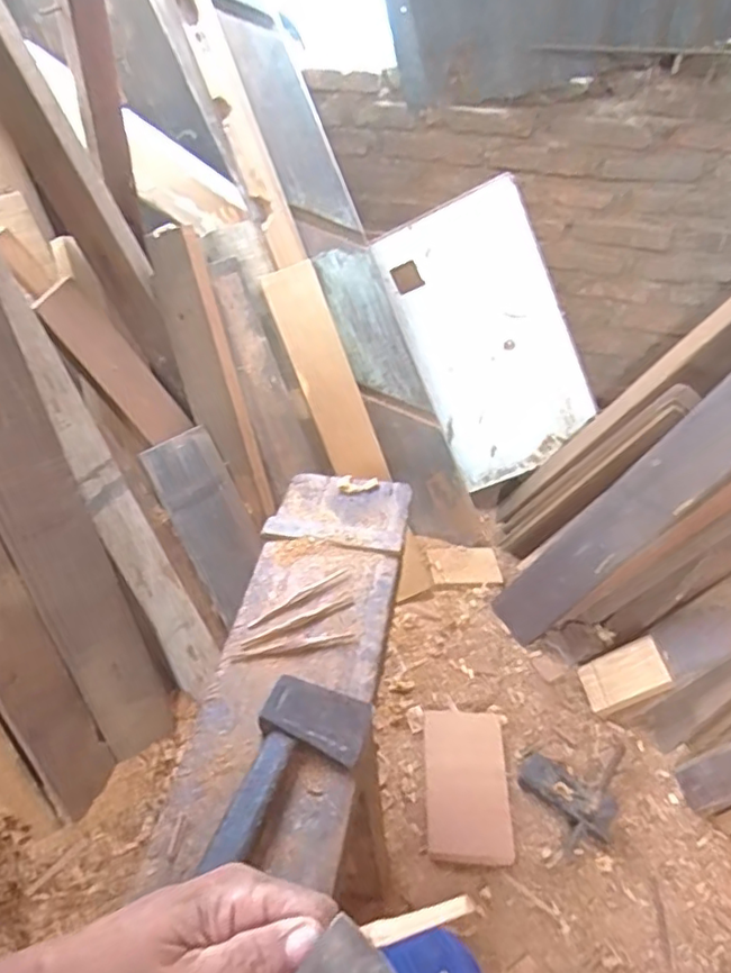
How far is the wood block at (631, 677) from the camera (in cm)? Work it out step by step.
Edges: (586, 696), (664, 659)
Real span: about 17.4 cm
Span in the image = sqrt((664 - 586)^2 + (696 - 659)^2) = 86 px
Focal length: about 670 px
Distance from the camera = focal length * real span / span in the image = 670 * 17.4 / 86 = 135.6 cm
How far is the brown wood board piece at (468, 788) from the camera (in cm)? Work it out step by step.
Edges: (464, 712), (472, 865)
Real span: about 28.4 cm
Span in the image = sqrt((472 - 464)^2 + (865 - 712)^2) = 153 px
Distance from the camera = focal length * real span / span in the image = 670 * 28.4 / 153 = 124.4 cm
